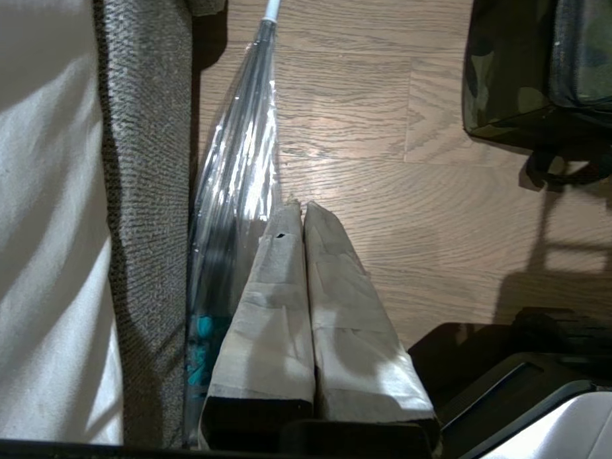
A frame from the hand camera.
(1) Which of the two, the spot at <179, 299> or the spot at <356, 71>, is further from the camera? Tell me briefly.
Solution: The spot at <356, 71>.
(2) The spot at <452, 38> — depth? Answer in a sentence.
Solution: The camera is 56.2 cm from the spot at <452, 38>.
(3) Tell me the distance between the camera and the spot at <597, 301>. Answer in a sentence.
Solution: That's 60.2 cm.
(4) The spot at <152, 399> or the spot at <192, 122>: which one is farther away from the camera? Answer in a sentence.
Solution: The spot at <192, 122> sits farther back.
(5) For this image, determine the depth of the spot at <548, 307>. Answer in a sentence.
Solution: The depth is 59.6 cm.
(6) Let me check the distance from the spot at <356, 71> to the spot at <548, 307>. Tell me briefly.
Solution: 40.0 cm or so.
